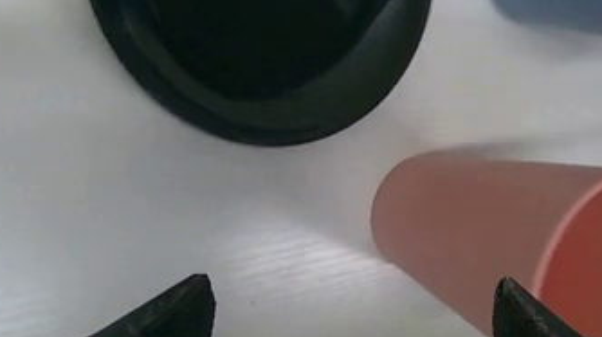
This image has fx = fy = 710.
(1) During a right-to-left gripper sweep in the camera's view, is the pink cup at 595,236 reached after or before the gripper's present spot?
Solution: Before.
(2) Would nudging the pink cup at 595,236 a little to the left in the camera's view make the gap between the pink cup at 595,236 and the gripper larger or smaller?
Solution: Smaller.
